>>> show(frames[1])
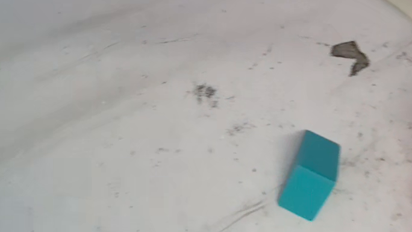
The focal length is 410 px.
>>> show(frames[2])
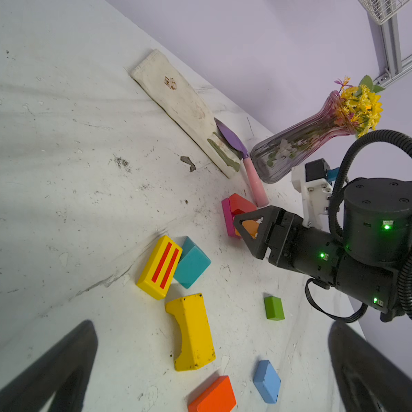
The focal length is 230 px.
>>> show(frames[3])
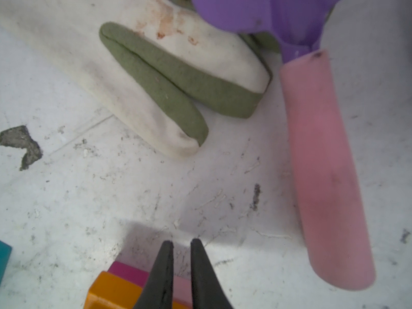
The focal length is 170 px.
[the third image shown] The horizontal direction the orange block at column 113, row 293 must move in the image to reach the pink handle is right.
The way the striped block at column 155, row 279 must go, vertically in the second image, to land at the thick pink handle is up.
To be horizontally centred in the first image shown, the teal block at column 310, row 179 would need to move left.
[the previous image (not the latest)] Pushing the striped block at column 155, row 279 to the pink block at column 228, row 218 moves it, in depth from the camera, farther
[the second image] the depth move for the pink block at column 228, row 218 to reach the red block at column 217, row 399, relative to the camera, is closer
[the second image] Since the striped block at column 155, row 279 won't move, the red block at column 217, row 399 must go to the left in the image to meet it.
